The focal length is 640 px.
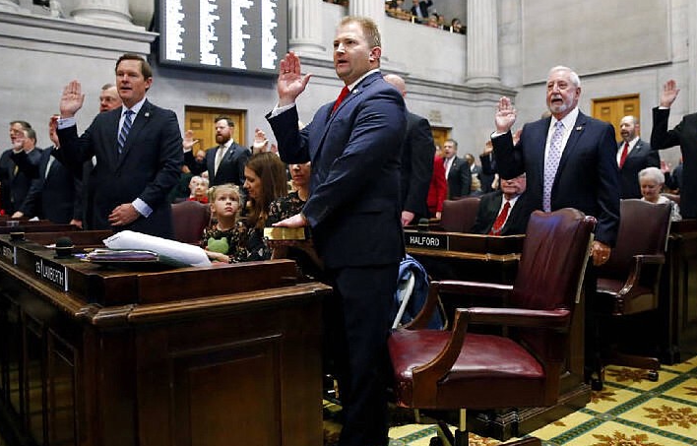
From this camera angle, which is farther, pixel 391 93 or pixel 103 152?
pixel 103 152

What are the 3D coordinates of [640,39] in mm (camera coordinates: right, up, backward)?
(5136, 3221, -11322)

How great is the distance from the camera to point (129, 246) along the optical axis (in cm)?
171

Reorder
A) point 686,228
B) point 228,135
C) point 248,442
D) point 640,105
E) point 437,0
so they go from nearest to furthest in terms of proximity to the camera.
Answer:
point 248,442
point 686,228
point 228,135
point 640,105
point 437,0

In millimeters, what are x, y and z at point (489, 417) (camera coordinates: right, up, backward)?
(616, -850, -2782)

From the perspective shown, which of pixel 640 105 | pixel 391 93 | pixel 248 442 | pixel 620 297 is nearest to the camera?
pixel 248 442

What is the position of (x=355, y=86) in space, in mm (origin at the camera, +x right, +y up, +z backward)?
(27, 494, -2324)

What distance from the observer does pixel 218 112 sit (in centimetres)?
922

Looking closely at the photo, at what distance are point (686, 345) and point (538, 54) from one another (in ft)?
31.8

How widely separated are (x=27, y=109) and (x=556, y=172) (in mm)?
6155

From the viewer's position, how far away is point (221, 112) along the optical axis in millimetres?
9246

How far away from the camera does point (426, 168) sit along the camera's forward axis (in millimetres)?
3747

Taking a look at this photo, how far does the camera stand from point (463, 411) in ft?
7.29

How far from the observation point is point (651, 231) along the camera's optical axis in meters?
3.72

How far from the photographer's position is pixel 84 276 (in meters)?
1.64

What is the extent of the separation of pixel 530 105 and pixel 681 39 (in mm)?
2959

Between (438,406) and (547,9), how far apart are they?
478 inches

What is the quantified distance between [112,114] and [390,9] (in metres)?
9.59

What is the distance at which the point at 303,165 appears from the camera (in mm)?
3157

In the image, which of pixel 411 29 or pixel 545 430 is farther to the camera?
pixel 411 29

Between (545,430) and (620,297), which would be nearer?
(545,430)

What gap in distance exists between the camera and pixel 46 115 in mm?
7317

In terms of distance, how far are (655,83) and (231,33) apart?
728 cm
